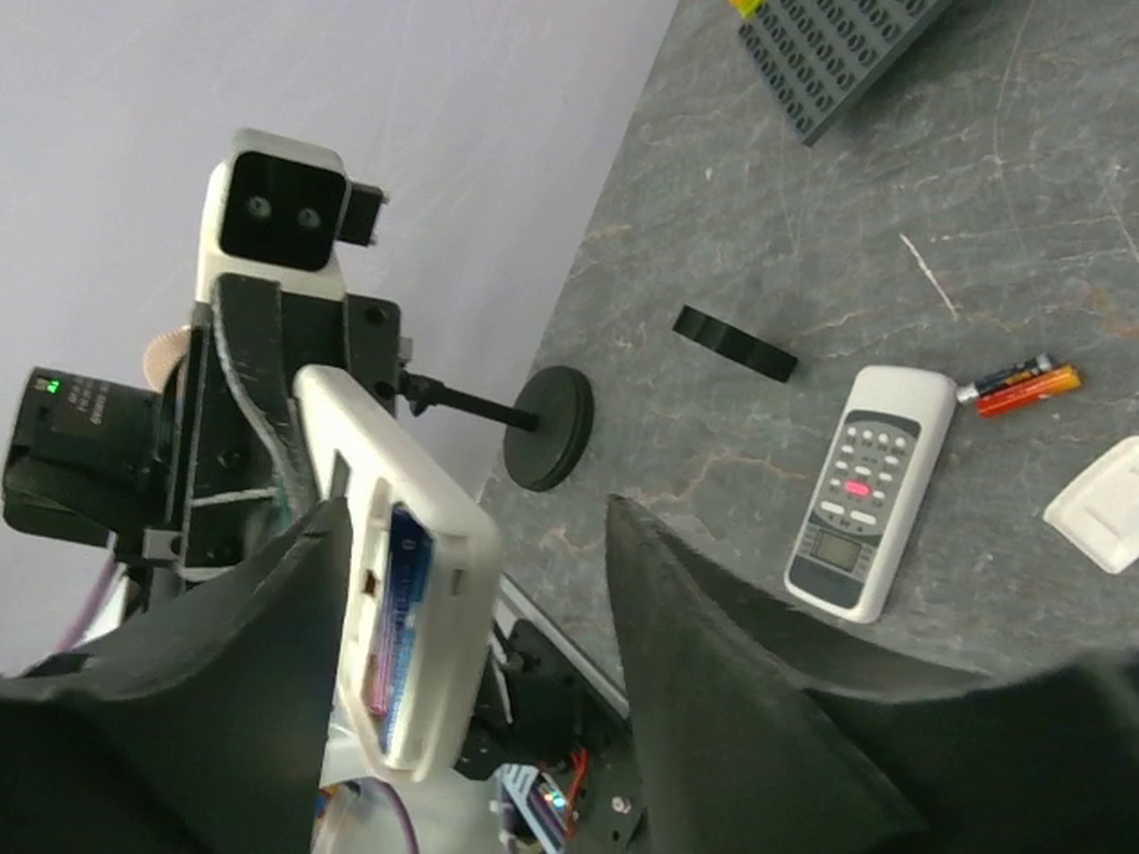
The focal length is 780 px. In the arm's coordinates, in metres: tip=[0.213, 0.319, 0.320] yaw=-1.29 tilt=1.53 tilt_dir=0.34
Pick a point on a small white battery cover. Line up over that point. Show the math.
Small white battery cover: at (1116, 512)
Where the gripper would land: (477, 513)
Gap right in the picture ~ 0.021 m
Gap up in the picture ~ 0.078 m
Picture right, in the arm's axes = (cos(yaw), sin(yaw)) = (cos(-1.29), sin(-1.29)) = (0.277, -0.961)
Picture up, in the arm's axes = (-sin(yaw), cos(yaw)) = (0.961, 0.277)
Move = gap right * picture right + gap up * picture up = 0.021 * (0.277, -0.961) + 0.078 * (0.961, 0.277) = (0.081, 0.001) m
New position = tip + move = (0.213, 0.319) + (0.081, 0.001) = (0.294, 0.320) m
Length of the move = sqrt(0.081**2 + 0.001**2) = 0.081 m
Lined up before the move (within 0.02 m)? 0.081 >= 0.02, so no
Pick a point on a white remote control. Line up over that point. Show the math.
White remote control: at (900, 408)
Where the gripper would land: (477, 513)
Gap right in the picture ~ -0.040 m (as if seen from straight overhead; perspective puts the point's pixel right of the landing spot)
Gap up in the picture ~ 0.162 m
Picture right, in the arm's axes = (cos(yaw), sin(yaw)) = (cos(-1.29), sin(-1.29)) = (0.277, -0.961)
Picture up, in the arm's axes = (-sin(yaw), cos(yaw)) = (0.961, 0.277)
Move = gap right * picture right + gap up * picture up = -0.040 * (0.277, -0.961) + 0.162 * (0.961, 0.277) = (0.145, 0.083) m
New position = tip + move = (0.213, 0.319) + (0.145, 0.083) = (0.358, 0.402) m
Length of the move = sqrt(0.145**2 + 0.083**2) = 0.167 m
Lined up before the move (within 0.02 m)? 0.167 >= 0.02, so no
